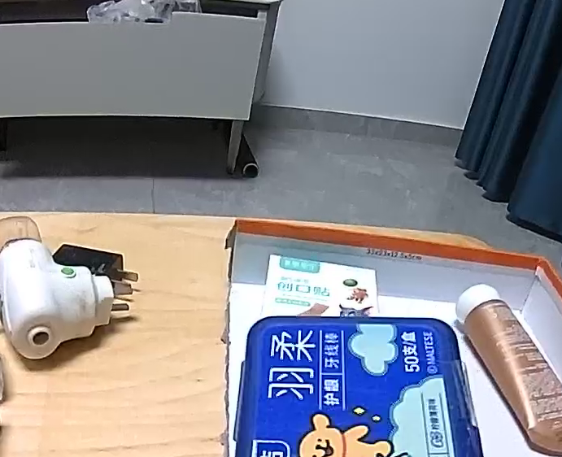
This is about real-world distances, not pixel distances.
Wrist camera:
[INFO] dist the spot at <463, 191> to the spot at <444, 221>: 0.24 meters
[INFO] closest between the spot at <183, 9> and the spot at <414, 99>: the spot at <183, 9>
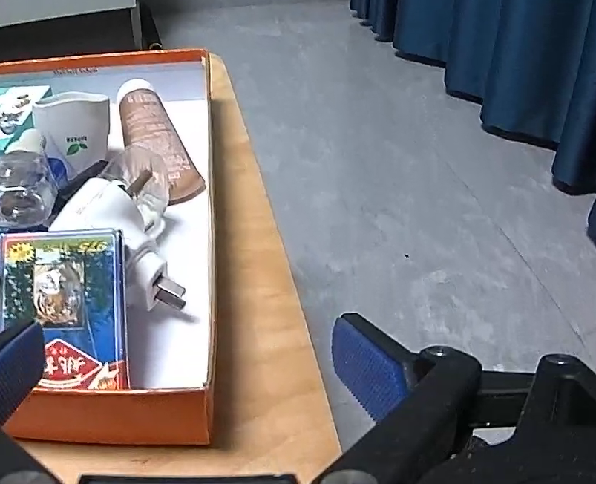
[INFO] dist the spot at <467, 399> to the spot at <467, 168>: 1.12 meters
[INFO] closest between the spot at <578, 109> and the spot at <58, 37>: the spot at <578, 109>
